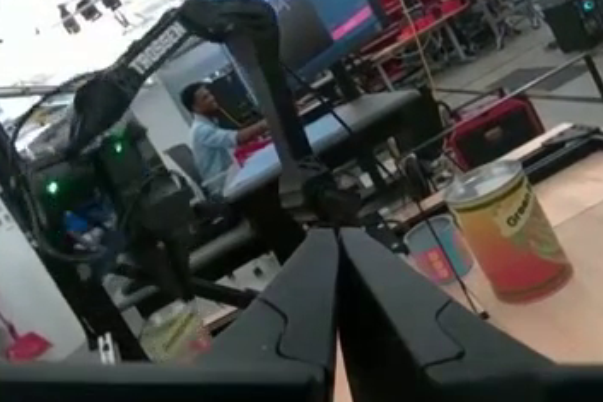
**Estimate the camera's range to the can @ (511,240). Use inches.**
17.7 inches

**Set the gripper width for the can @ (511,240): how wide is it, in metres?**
0.070 metres

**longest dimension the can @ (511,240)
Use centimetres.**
11.6 centimetres

